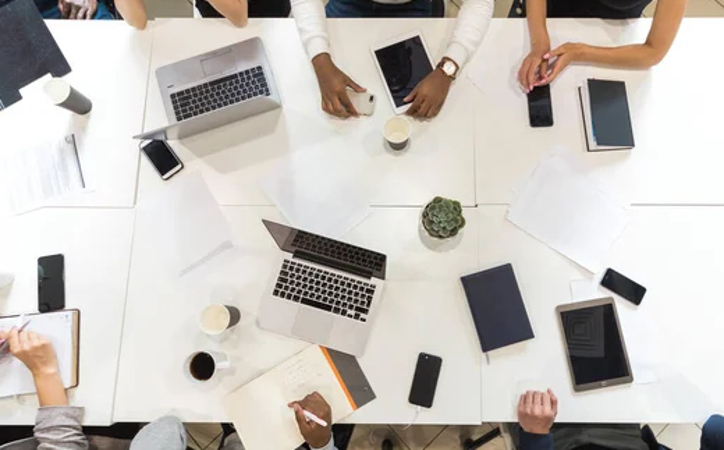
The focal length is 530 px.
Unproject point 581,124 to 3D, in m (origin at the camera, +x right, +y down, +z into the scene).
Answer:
(0.68, -0.31, 1.64)

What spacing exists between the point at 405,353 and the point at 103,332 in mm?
876

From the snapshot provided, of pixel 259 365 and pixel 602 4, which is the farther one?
pixel 602 4

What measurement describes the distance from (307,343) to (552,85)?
1102 millimetres

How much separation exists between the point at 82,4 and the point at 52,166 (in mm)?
810

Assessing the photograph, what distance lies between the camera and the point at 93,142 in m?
1.69

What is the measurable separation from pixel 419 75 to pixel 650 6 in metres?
1.73

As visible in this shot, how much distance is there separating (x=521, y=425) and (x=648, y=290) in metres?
0.54

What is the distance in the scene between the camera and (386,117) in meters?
1.68

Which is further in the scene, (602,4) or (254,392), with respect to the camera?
(602,4)

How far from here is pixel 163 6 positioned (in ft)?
9.15

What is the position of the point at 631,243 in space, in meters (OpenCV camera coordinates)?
(0.80, 0.05, 1.56)

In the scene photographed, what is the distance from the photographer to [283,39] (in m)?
1.76

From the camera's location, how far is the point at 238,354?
1.55 metres

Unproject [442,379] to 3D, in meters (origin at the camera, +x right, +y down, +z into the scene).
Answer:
(0.23, 0.43, 1.50)

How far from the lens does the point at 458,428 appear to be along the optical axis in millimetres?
2245

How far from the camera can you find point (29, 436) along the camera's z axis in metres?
1.70

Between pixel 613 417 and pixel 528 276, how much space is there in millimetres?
443

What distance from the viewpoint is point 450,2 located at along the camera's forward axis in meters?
2.71

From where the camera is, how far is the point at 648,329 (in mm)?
1506
